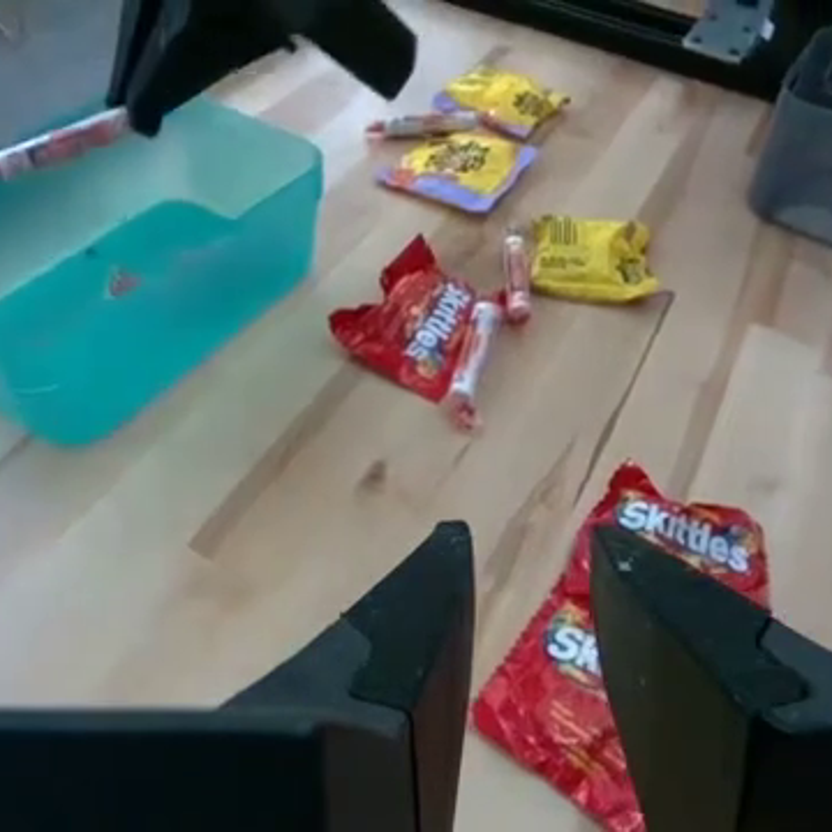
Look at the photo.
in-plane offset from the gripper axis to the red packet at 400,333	Left by 4.4 centimetres, then down by 3.0 centimetres.
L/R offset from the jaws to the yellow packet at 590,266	Right by 5.7 centimetres.
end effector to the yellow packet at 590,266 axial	32.1 centimetres.
